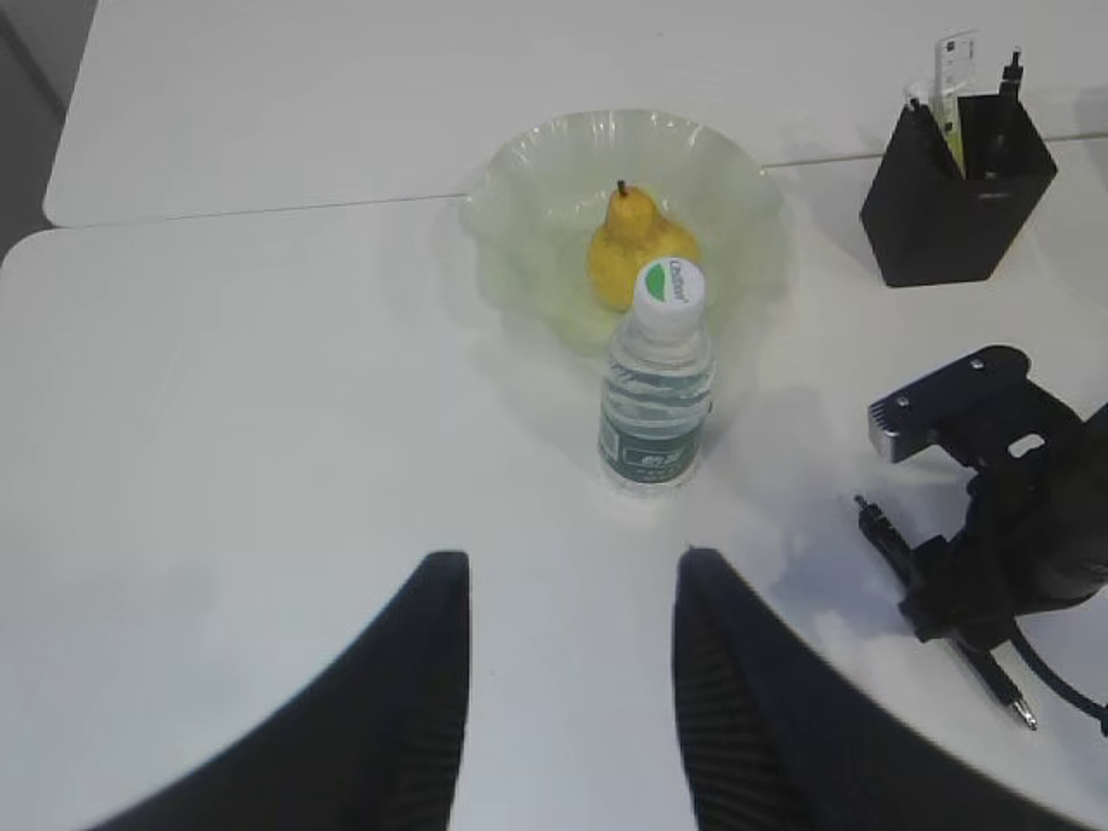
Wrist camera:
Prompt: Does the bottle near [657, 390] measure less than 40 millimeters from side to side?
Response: no

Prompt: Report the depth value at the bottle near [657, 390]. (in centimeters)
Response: Estimated at 41.5 centimeters.

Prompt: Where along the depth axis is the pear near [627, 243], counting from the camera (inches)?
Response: About 21.2 inches.

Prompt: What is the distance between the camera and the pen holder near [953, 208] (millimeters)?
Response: Looks like 530 millimeters.

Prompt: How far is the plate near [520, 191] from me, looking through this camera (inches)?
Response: Approximately 23.9 inches.

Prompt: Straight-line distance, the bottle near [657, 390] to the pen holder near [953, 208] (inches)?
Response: I get 10.0 inches.

